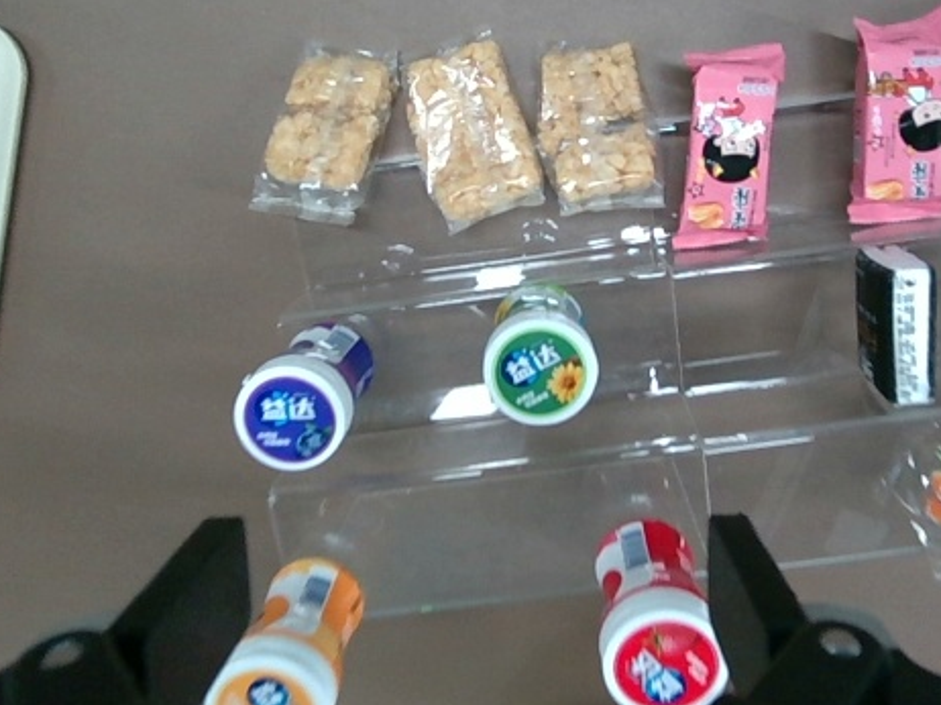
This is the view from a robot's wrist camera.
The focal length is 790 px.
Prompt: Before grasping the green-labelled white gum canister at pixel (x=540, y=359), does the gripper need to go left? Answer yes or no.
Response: No

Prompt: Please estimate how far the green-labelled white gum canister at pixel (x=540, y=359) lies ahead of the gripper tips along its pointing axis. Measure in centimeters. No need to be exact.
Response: 22 cm

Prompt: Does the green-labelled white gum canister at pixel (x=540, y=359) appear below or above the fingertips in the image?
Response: Above

